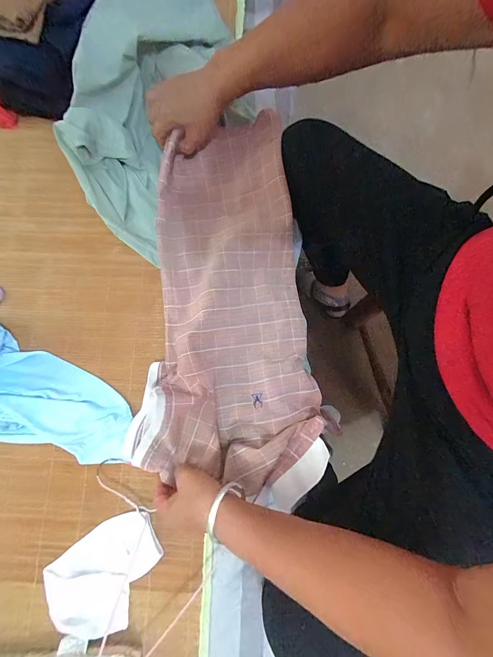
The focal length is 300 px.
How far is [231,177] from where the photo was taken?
51.0 centimetres

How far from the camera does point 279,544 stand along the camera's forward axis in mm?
279

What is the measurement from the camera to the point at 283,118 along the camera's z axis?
47.4 centimetres

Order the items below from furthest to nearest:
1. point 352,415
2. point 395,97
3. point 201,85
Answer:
point 395,97 → point 352,415 → point 201,85

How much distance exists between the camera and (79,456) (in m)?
0.453

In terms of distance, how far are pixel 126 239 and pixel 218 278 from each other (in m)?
0.184

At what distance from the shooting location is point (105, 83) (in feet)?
1.473

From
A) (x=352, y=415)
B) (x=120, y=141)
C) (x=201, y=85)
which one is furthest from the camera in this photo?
(x=352, y=415)

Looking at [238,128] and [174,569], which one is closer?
[174,569]

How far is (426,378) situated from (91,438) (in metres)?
0.577

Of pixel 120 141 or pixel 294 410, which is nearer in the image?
pixel 294 410

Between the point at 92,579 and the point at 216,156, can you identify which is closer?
the point at 92,579

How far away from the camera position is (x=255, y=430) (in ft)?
1.436

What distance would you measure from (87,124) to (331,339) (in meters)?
0.701

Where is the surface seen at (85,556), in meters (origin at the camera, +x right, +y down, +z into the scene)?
(-0.234, 0.332, 0.431)

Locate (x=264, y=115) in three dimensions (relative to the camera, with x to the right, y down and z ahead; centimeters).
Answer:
(3.0, -35.2, 48.9)

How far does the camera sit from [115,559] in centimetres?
42.8

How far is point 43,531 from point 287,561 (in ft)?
1.302

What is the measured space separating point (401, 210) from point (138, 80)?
0.488 m

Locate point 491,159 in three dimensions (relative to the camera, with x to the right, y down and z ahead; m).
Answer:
(0.855, -0.589, 1.033)

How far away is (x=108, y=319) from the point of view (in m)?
0.501

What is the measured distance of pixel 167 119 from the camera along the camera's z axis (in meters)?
0.446

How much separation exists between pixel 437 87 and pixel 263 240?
36.30 inches
